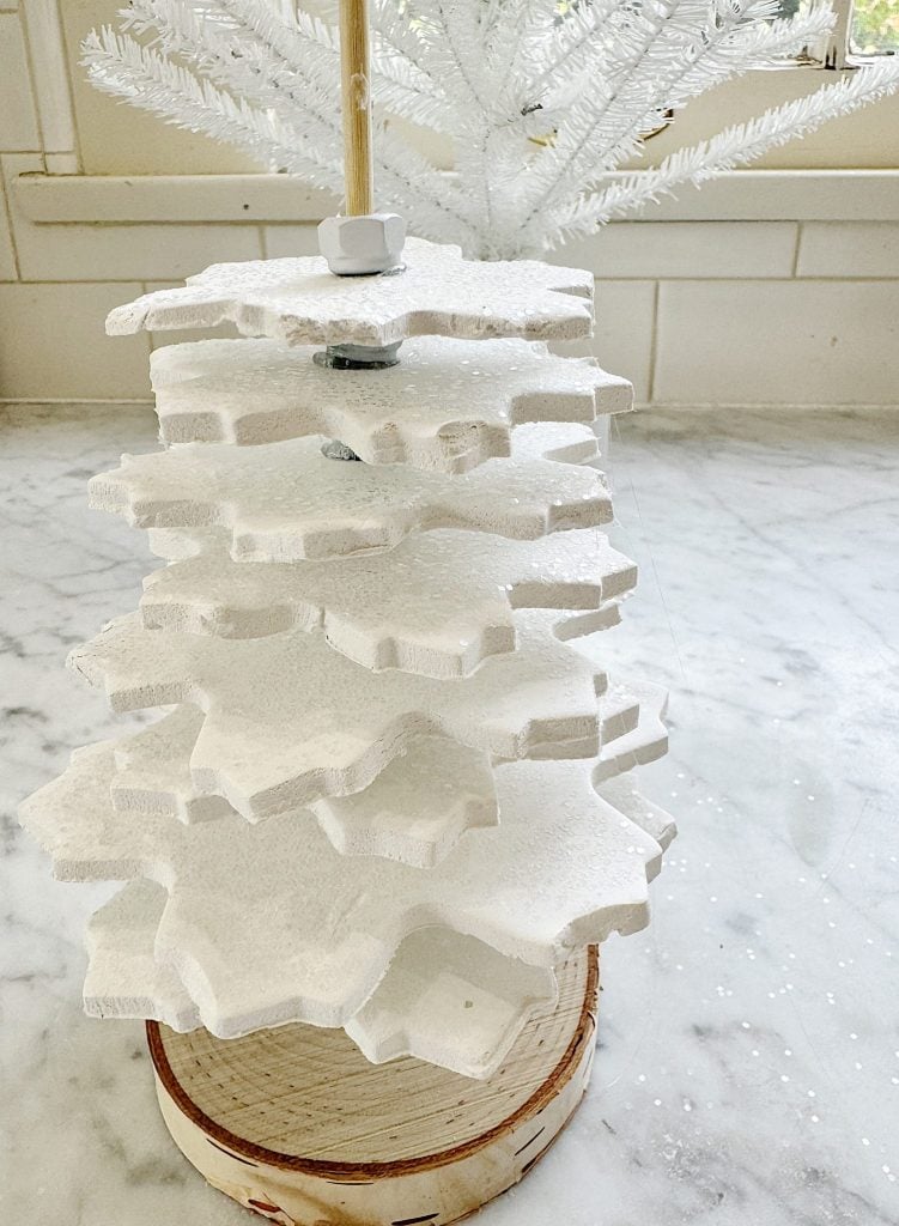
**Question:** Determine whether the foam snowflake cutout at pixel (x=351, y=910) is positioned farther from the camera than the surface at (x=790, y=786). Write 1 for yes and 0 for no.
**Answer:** 0

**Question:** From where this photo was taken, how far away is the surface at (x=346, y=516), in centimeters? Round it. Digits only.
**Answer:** 33

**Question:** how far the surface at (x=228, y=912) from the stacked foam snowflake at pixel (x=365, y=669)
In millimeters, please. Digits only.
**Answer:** 59

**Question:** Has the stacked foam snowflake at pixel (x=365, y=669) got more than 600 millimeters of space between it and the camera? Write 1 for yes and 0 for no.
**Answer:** 0

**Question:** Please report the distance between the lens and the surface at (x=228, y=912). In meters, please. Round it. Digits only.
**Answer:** 0.36

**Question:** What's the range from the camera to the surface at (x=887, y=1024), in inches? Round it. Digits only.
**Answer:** 16

